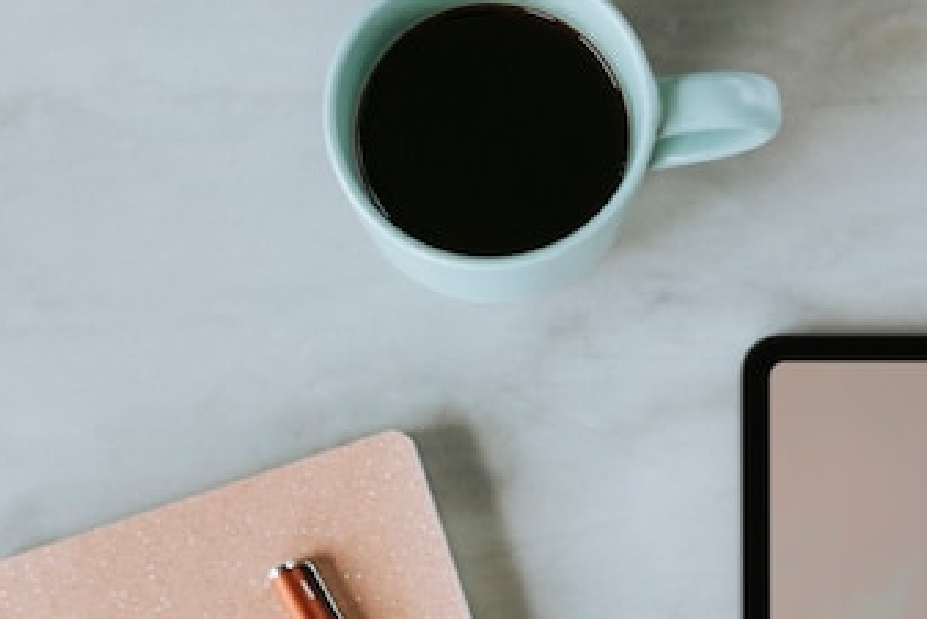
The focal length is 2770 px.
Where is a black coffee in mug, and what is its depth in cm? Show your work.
Pixel: (491, 130)
Opposite edges: (356, 136), (628, 125)
Size in the image = √((628 - 356)² + (136 - 125)²) = 272 px
Actual size ≈ 7.7 cm
Depth = focal length × actual size / size in the image = 2770 × 7.7 / 272 = 78.4 cm
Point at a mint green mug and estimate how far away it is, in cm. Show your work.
Pixel: (513, 100)
Opposite edges: (325, 127), (777, 116)
Size in the image = √((777 - 325)² + (127 - 116)²) = 452 px
Actual size ≈ 12.6 cm
Depth = focal length × actual size / size in the image = 2770 × 12.6 / 452 = 77.2 cm
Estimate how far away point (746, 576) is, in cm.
82.8
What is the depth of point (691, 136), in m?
0.76
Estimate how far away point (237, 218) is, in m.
0.84
